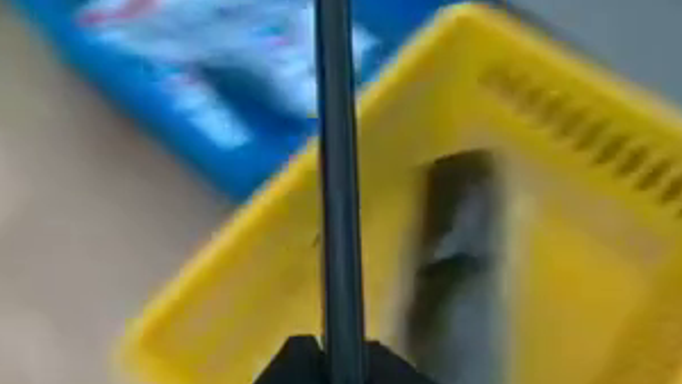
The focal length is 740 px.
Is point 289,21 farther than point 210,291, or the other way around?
point 289,21

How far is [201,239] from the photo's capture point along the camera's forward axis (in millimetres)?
247

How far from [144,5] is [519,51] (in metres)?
0.148

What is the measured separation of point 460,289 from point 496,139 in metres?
0.057

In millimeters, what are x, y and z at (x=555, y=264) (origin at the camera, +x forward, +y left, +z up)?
(248, -68, -24)

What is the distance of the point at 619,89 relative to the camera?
22.1 centimetres

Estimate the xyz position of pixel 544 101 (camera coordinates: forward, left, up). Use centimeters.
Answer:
(23.5, -6.0, 2.7)

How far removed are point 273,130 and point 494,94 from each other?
0.076 m

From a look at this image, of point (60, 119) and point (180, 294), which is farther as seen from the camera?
point (60, 119)

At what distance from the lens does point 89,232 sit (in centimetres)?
24.6

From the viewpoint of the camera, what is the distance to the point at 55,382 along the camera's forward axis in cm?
21.8

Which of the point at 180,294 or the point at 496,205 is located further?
the point at 496,205

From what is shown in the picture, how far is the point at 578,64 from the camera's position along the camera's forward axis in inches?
8.83

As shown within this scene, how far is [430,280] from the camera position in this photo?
23.0 cm

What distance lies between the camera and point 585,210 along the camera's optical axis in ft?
0.804

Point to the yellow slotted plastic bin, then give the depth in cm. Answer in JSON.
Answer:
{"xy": [617, 260], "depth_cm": 24.6}

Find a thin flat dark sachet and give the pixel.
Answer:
(326,98)

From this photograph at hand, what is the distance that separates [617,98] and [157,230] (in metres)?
0.146

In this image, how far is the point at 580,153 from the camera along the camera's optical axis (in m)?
0.236
